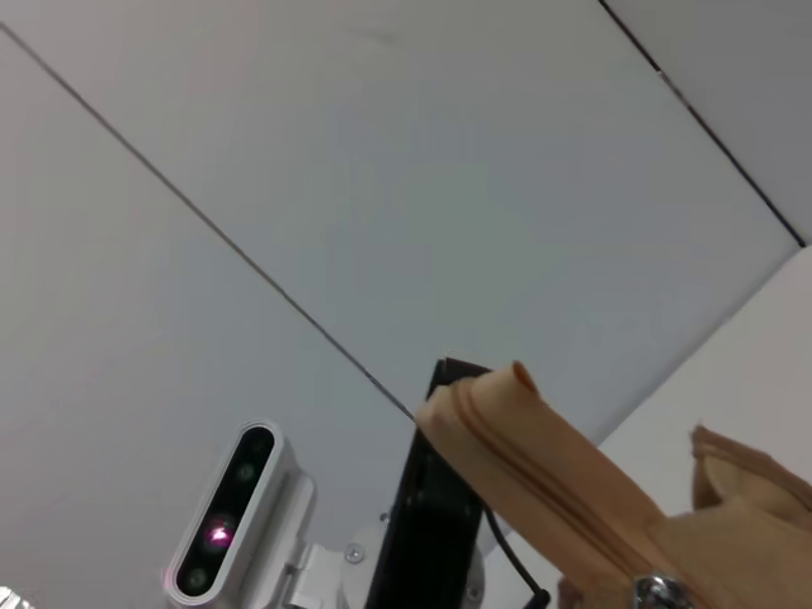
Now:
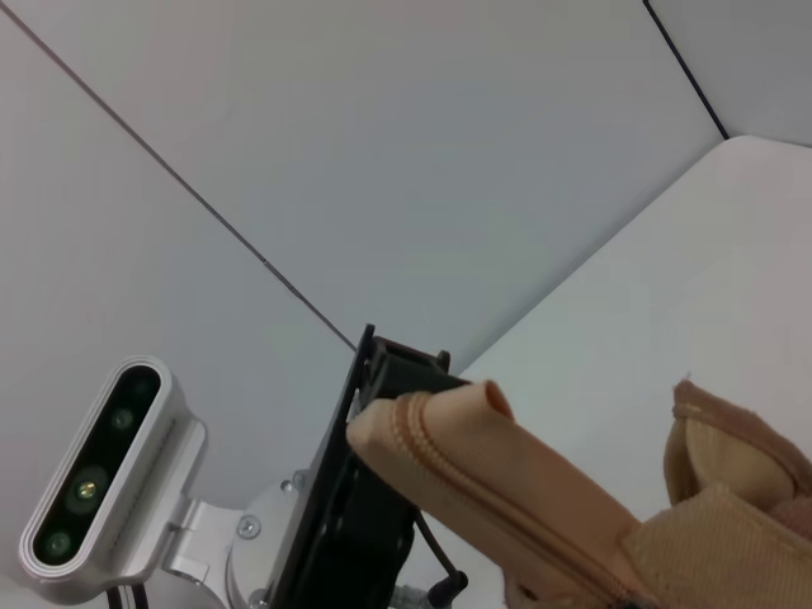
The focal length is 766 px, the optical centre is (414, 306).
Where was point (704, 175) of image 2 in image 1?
[783, 281]
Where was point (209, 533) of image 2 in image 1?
[320, 576]
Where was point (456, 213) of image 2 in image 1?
[540, 332]
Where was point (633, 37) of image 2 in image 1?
[695, 161]
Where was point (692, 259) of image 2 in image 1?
[778, 359]
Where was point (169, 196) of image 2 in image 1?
[279, 331]
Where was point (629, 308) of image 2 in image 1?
[721, 412]
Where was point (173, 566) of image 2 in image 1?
[292, 602]
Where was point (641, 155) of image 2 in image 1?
[718, 267]
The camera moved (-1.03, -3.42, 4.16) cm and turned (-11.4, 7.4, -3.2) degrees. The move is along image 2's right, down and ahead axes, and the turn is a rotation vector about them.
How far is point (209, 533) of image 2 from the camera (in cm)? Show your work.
Match in image 1: (320, 576)
Lens distortion: small
Corrected for the turn = (320, 576) rotated by (11.4, -7.4, 3.2) degrees = (214, 410)
Shift in y = 410 − 533 = -123 px
Pixels from centre = 410 − 306 = 104 px
Depth = (focal length × move down − pixels from centre × move ahead) ÷ shift = (766 × (-3.42) − 104 × 4.16) ÷ (-123) = (-2619.72 − 432.64) ÷ (-123) = -3052.36 ÷ (-123) = 24.8 cm
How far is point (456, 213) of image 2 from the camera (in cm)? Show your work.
Match in image 1: (540, 332)
Lens distortion: small
Corrected for the turn = (540, 332) rotated by (11.4, -7.4, 3.2) degrees = (443, 183)
Shift in y = 183 − 213 = -30 px
Pixels from centre = 183 − 306 = -123 px
Depth = (focal length × move down − pixels from centre × move ahead) ÷ shift = (766 × (-3.42) − (-123) × 4.16) ÷ (-30) = (-2619.72 − (-511.68)) ÷ (-30) = -2108.04 ÷ (-30) = 70.3 cm
